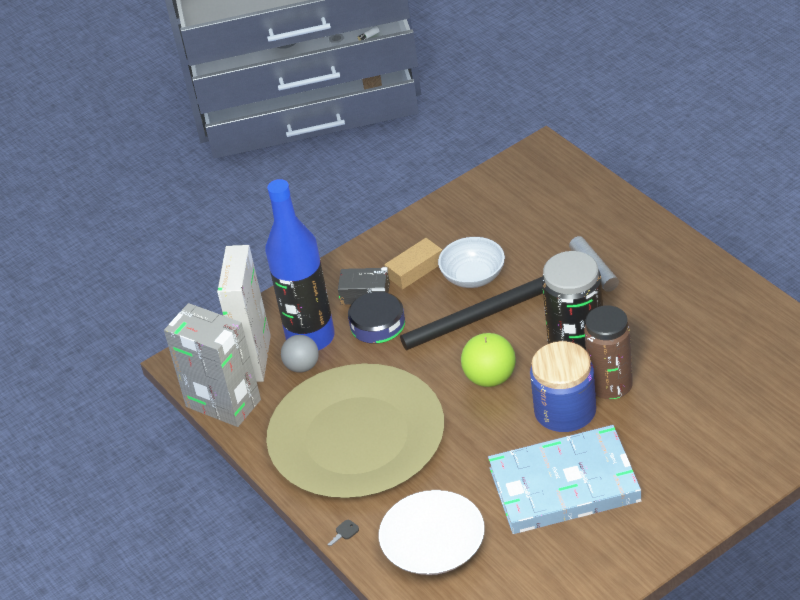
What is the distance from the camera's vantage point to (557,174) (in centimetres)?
314.4

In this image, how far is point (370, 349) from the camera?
2.906 m

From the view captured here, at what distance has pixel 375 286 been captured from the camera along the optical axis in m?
2.954

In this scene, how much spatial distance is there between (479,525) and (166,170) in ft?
6.535

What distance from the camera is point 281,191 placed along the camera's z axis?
8.950ft

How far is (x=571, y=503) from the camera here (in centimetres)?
261.2

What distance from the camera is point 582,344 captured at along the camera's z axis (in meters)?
2.807

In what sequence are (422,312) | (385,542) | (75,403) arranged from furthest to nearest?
(75,403)
(422,312)
(385,542)

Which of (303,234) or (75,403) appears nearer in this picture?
(303,234)

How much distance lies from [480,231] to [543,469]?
1.761 feet

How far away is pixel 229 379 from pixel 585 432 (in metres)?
0.514

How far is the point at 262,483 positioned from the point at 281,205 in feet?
1.303

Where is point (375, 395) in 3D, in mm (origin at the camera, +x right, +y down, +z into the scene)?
(-36, 141, 2828)

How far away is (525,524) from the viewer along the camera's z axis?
2.609 metres

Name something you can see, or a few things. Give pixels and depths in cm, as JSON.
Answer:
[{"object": "bowl", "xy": [431, 532], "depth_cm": 263.2}, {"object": "jar", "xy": [563, 387], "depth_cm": 267.3}]

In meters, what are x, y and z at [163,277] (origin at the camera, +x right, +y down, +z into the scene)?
(-0.508, -0.048, 4.125)

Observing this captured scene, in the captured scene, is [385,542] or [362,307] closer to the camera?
[385,542]

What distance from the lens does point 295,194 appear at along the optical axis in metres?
4.271
